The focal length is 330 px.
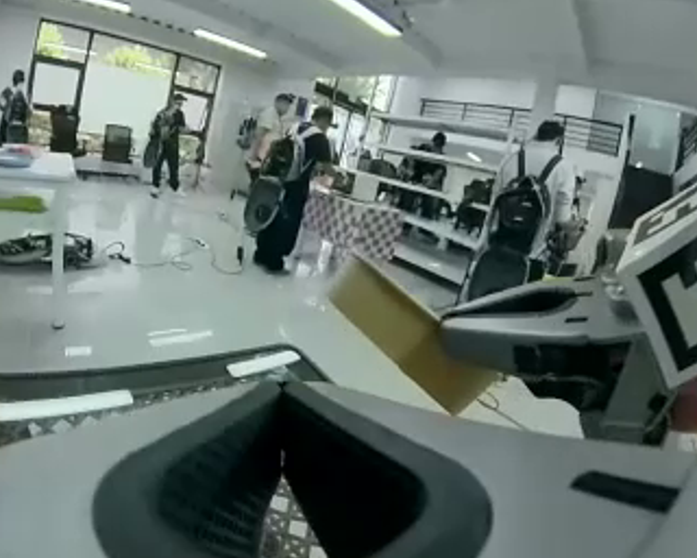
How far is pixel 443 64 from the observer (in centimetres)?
398.1

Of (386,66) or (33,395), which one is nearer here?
(33,395)

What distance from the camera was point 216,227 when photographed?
11.746ft

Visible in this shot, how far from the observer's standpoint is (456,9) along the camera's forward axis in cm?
262.8

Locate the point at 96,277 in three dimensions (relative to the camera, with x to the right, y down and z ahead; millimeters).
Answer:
(-1662, 48, 1812)

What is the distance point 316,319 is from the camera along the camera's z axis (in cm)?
234.9

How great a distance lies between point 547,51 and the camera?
9.677 ft

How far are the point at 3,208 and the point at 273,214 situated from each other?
187.0cm

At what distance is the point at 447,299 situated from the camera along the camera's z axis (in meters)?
3.526

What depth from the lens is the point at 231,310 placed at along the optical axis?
6.881ft

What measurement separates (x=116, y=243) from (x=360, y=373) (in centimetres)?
223.8

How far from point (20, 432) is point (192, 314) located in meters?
1.683

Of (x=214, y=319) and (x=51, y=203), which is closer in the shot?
(x=51, y=203)

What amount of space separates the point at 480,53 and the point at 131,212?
187.20 inches

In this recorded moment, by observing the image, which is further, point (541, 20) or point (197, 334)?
point (541, 20)

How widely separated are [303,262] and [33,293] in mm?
2389

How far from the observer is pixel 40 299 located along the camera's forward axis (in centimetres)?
138.4

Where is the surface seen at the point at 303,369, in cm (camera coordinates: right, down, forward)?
(-8.7, 18.6, 67.0)

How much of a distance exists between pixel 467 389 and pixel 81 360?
1.634m

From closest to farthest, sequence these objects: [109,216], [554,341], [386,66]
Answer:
[554,341], [109,216], [386,66]

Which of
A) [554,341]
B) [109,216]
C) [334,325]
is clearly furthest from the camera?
[109,216]

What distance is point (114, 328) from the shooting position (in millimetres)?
1490

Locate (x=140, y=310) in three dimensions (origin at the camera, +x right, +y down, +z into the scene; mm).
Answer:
(-1210, 225, 1711)
